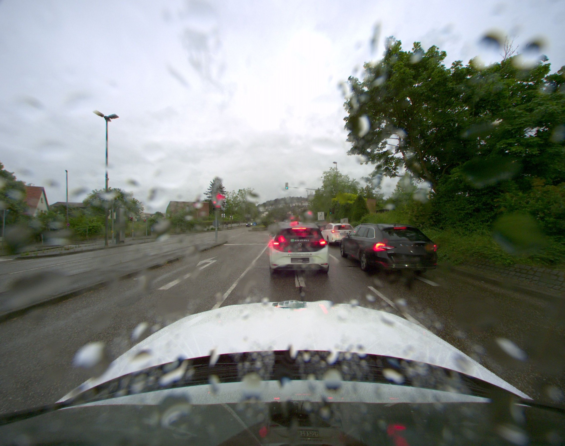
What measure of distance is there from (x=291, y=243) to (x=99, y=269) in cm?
606

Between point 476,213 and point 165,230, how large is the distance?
42.2 metres

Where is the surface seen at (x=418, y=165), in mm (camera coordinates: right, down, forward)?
(6917, -2900, 11066)

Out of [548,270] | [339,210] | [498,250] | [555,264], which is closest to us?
[548,270]

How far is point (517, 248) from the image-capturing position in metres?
5.85

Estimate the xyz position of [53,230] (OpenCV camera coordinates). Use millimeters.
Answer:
(-41360, 1536, 37587)

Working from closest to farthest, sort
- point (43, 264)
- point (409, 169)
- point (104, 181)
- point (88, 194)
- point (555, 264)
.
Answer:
point (555, 264) → point (43, 264) → point (409, 169) → point (104, 181) → point (88, 194)

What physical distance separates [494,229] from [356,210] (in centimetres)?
1810

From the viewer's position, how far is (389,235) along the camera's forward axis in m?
5.61

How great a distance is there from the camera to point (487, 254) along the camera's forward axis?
6.34 m

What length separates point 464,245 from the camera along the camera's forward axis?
7262mm

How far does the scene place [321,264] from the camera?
19.3ft

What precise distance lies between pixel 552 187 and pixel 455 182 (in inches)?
101

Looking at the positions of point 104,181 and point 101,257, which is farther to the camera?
point 104,181

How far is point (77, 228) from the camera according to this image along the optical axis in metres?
32.1

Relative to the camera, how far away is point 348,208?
28.4m

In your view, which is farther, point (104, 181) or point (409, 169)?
point (104, 181)

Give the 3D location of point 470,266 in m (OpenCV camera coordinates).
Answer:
(5.67, 1.36, 6.51)

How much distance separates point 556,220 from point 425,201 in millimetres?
4816

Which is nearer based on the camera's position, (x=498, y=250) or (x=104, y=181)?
(x=498, y=250)

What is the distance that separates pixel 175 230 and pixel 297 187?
25318 millimetres

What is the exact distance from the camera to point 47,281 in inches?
206

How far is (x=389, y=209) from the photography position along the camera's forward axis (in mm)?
21505
